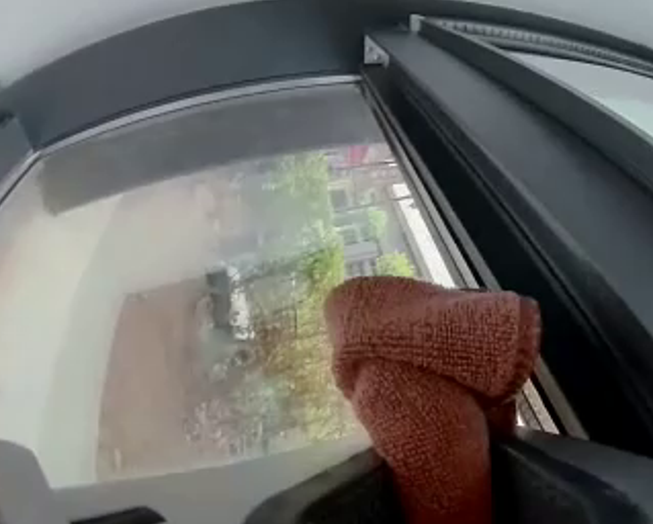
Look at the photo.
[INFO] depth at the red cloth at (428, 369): 80 mm
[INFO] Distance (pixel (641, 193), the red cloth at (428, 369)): 134 mm
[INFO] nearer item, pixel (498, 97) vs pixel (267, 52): Pixel (498, 97)
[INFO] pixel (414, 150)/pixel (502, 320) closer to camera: Pixel (502, 320)
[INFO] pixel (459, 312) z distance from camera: 83 mm
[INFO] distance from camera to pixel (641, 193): 92 mm
